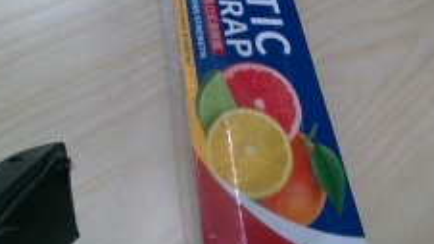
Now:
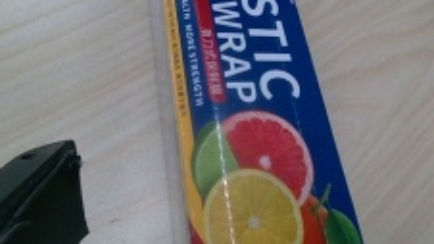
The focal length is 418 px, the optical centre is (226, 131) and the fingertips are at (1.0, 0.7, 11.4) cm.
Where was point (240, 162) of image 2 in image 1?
[237, 103]
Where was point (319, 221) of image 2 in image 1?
[307, 153]
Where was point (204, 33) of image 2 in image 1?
[207, 0]
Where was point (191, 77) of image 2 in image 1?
[195, 35]
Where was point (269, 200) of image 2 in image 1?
[263, 134]
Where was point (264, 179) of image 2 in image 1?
[258, 117]
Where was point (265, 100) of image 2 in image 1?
[260, 55]
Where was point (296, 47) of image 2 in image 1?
[288, 14]
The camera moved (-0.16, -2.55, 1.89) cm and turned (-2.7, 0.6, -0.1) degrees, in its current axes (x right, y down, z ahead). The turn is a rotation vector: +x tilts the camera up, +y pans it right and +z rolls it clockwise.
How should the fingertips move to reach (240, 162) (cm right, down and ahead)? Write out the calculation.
Same point in image 1: (237, 103)
Lens distortion: small
Corrected for the turn = (237, 103) rotated by (2.7, -0.6, 0.1) degrees = (233, 83)
Disparity in y = 83 - 162 = -79 px
Pixels from centre = 83 - 131 = -48 px
Depth = (focal length · move down - pixels from centre · move ahead) / disparity = (418 · (-2.55) - (-48) · 1.89) / (-79) = (-1065.9 - (-90.72)) / (-79) = -975.18 / (-79) = 12.3 cm
Right of the camera = (x - centre x) · depth / focal length = (240 - 226) · 12.3 / 418 = 0.4 cm
Down from the camera = (y - centre y) · depth / focal length = (162 - 131) · 12.3 / 418 = 0.9 cm
Offset = (right, down, depth) - fingertips = (0.4, 0.9, 12.3) - (1.0, 0.7, 11.4) = (-0.6, 0.2, 0.9) cm
If I closed now, would that point be between the fingertips? maybe
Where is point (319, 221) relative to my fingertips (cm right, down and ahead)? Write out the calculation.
Same point in image 1: (307, 153)
Lens distortion: small
Corrected for the turn = (307, 153) rotated by (2.7, -0.6, 0.1) degrees = (302, 133)
Disparity in y = 133 - 221 = -88 px
Pixels from centre = 133 - 131 = 2 px
Depth = (focal length · move down - pixels from centre · move ahead) / disparity = (418 · (-2.55) - 2 · 1.89) / (-88) = (-1065.9 - 3.78) / (-88) = -1069.68 / (-88) = 12.2 cm
Right of the camera = (x - centre x) · depth / focal length = (319 - 226) · 12.2 / 418 = 2.7 cm
Down from the camera = (y - centre y) · depth / focal length = (221 - 131) · 12.2 / 418 = 2.6 cm
Offset = (right, down, depth) - fingertips = (2.7, 2.6, 12.2) - (1.0, 0.7, 11.4) = (1.7, 1.9, 0.8) cm
If I closed now, would that point be between the fingertips? no
